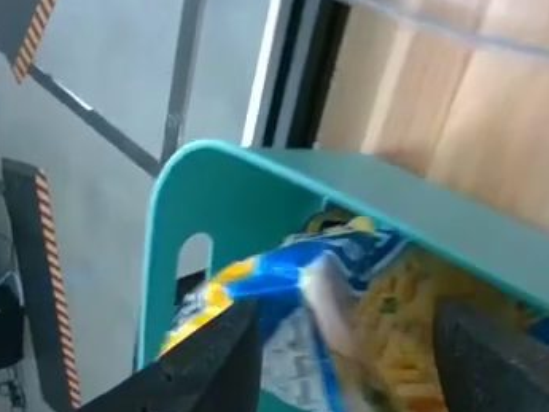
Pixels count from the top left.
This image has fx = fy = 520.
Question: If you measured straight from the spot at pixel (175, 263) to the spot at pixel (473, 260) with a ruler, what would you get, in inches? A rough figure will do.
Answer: 4 in

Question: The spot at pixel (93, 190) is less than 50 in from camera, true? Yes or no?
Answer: no

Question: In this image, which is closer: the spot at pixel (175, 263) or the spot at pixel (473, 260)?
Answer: the spot at pixel (473, 260)

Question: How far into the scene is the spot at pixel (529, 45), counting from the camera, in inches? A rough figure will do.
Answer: 6 in

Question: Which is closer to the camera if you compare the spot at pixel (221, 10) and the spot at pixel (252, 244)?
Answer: the spot at pixel (252, 244)

